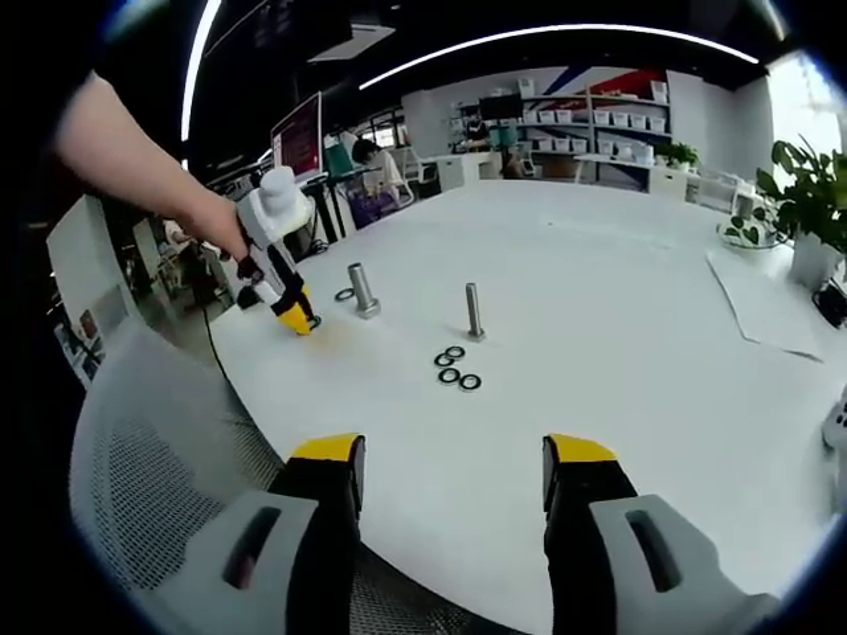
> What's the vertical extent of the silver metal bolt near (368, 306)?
6.1 cm.
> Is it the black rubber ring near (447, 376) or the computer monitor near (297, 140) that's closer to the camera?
The black rubber ring.
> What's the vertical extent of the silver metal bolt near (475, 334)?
5.8 cm.
